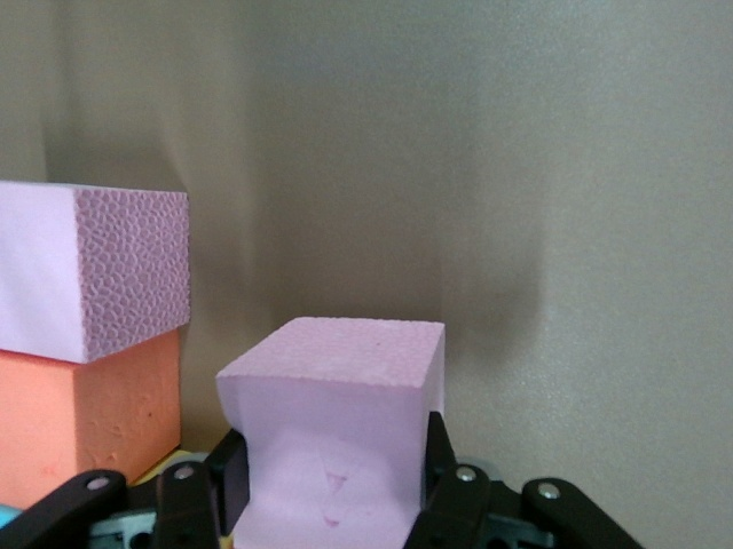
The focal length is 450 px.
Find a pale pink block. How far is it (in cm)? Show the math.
Pixel: (95, 256)
Endpoints: (95, 187), (95, 359)
Apparent span = 359 − 187 = 172 px
True span ≈ 5.9 cm
Distance = focal length × true span ÷ apparent span = 450 × 5.9 ÷ 172 = 15.4 cm
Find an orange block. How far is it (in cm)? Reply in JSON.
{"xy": [108, 412], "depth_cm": 16.8}
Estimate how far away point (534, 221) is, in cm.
16.5
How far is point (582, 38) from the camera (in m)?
0.152
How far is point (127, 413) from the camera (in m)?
0.179
